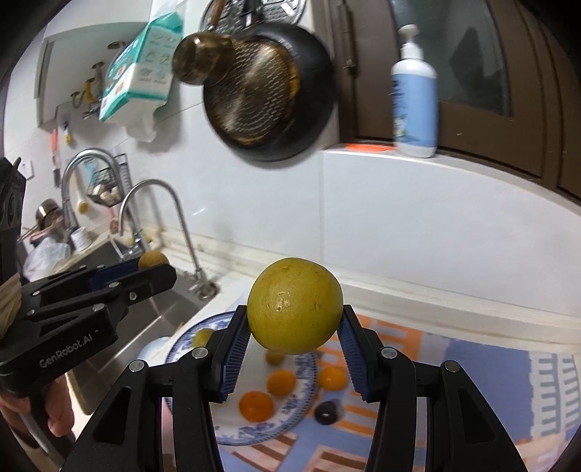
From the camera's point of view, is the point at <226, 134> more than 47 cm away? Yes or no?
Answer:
no
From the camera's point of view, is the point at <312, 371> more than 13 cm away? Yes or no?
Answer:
yes
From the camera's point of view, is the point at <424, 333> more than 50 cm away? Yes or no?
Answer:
no
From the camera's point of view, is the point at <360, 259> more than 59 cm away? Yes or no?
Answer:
no
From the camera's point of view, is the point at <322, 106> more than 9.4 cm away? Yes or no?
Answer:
yes
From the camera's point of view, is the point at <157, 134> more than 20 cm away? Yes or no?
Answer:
yes
